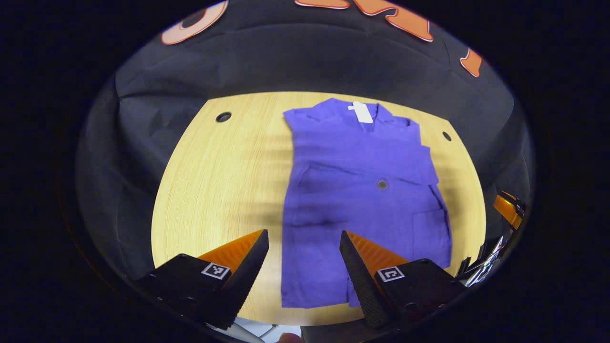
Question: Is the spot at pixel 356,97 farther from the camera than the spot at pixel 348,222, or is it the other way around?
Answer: the spot at pixel 356,97

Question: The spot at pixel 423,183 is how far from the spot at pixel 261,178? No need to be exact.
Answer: 0.41 m

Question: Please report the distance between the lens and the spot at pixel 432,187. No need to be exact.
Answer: 0.31 m

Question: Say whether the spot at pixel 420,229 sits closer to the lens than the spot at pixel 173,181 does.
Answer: yep

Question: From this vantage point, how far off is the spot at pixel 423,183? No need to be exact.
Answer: 0.32 m

